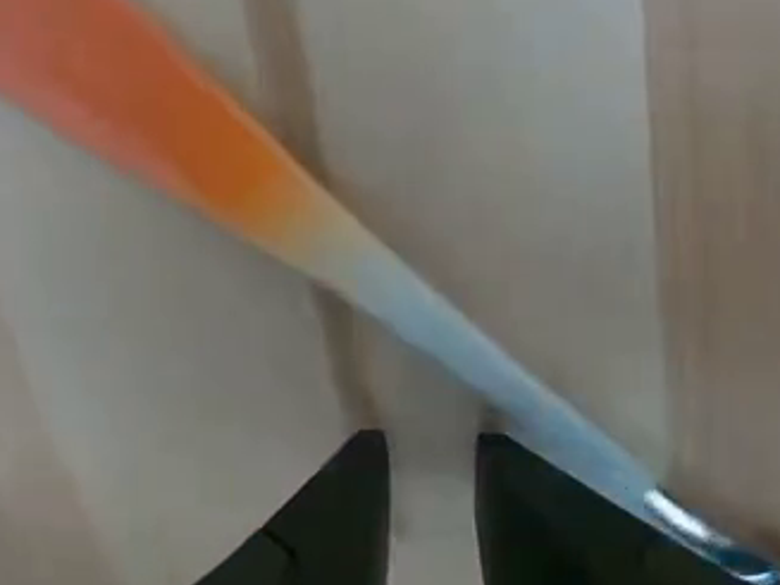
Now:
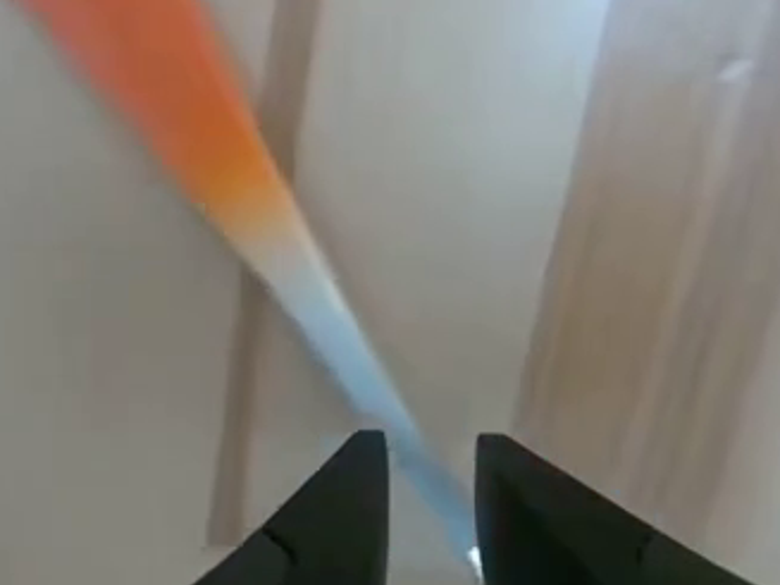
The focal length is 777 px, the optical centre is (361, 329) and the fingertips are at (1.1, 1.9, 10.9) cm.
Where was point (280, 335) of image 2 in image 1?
[372, 328]
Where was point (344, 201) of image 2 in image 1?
[397, 183]
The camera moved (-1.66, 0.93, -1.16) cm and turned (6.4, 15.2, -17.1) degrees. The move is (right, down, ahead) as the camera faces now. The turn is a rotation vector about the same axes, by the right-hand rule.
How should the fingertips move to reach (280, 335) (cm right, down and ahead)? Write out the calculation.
In image 1: (372, 328)
Lens distortion: small
With the camera's turn undone = (372, 328) rotated by (-6.4, -15.2, 17.1) degrees = (151, 388)
Disparity in x = 151 - 280 = -129 px
Pixels from centre = 151 - 361 = -210 px
Depth = (focal length * move right - pixels from centre * move ahead) / disparity = (777 * (-1.66) - (-210) * (-1.16)) / (-129) = (-1289.82 - 243.6) / (-129) = -1533.42 / (-129) = 11.9 cm
Right of the camera = (x - centre x) * depth / focal length = (280 - 361) * 11.9 / 777 = -1.2 cm
Down from the camera = (y - centre y) * depth / focal length = (335 - 329) * 11.9 / 777 = 0.1 cm
From the fingertips = (right, down, depth) - fingertips = (-1.2, 0.1, 11.9) - (1.1, 1.9, 10.9) = (-2.3, -1.8, 1.0) cm
Between the fingers? no
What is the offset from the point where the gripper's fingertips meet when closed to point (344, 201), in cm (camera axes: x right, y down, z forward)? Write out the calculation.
In image 1: (397, 183)
Lens distortion: small
With the camera's turn undone = (397, 183) rotated by (-6.4, -15.2, 17.1) degrees = (221, 255)
Disparity in x = 221 - 344 = -123 px
Pixels from centre = 221 - 361 = -140 px
Depth = (focal length * move right - pixels from centre * move ahead) / disparity = (777 * (-1.66) - (-140) * (-1.16)) / (-123) = (-1289.82 - 162.4) / (-123) = -1452.22 / (-123) = 11.8 cm
Right of the camera = (x - centre x) * depth / focal length = (344 - 361) * 11.8 / 777 = -0.3 cm
Down from the camera = (y - centre y) * depth / focal length = (201 - 329) * 11.8 / 777 = -1.9 cm
From the fingertips = (right, down, depth) - fingertips = (-0.3, -1.9, 11.8) - (1.1, 1.9, 10.9) = (-1.4, -3.8, 0.9) cm
Between the fingers? no
